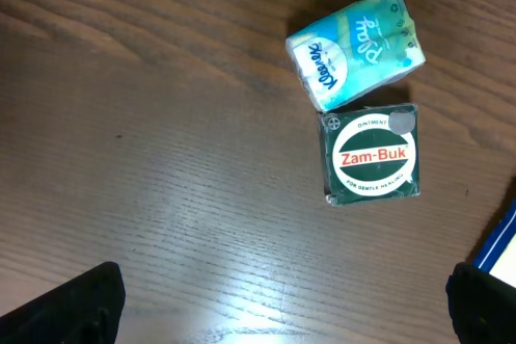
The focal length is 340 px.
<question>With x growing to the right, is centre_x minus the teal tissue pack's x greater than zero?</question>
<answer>No</answer>
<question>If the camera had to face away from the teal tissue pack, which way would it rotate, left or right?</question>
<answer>Left</answer>
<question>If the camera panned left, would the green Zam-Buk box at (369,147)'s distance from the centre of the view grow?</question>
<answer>Yes</answer>
